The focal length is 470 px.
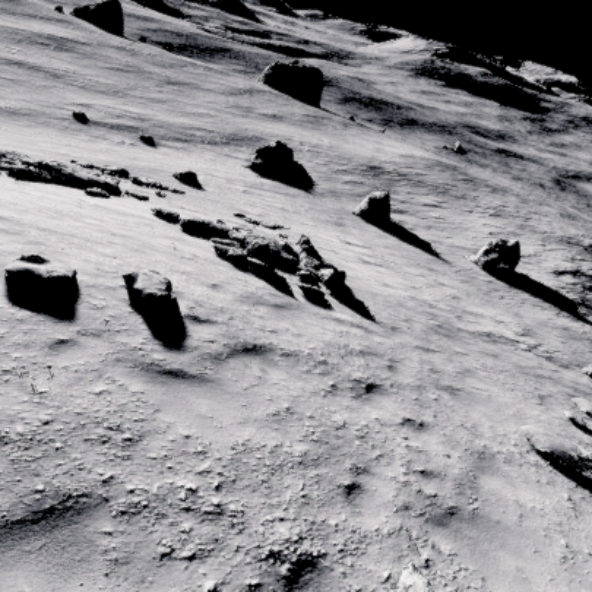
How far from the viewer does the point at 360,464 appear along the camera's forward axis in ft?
20.0

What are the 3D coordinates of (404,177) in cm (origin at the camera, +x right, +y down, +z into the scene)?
(1128, -1220, 4732)

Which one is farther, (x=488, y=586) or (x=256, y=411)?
(x=256, y=411)

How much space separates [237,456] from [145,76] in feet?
238

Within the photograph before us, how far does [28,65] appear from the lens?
180ft

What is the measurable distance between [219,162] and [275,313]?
30096mm

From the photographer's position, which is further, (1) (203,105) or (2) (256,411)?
(1) (203,105)

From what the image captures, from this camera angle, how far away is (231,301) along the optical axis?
9747 millimetres

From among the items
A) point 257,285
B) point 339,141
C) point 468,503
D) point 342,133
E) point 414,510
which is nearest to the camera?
point 414,510

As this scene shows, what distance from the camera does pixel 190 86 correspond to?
6867cm

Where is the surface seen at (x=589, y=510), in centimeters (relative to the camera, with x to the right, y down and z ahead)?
(458, 334, 690)

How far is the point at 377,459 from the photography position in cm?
629

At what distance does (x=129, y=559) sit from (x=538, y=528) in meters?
5.16

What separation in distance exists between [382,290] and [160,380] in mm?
11056

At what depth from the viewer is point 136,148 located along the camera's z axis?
35.6m

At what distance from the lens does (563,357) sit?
17.0m

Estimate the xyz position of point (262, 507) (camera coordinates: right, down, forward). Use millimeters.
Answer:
(-328, 2194, 4896)

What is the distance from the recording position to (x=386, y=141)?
68696 mm

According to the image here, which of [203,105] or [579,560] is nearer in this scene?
[579,560]

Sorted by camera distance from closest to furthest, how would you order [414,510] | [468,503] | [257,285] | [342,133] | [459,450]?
[414,510], [468,503], [459,450], [257,285], [342,133]

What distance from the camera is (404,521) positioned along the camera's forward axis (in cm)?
539

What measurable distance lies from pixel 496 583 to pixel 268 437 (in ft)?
9.97

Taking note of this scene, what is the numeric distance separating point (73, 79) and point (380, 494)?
199 feet
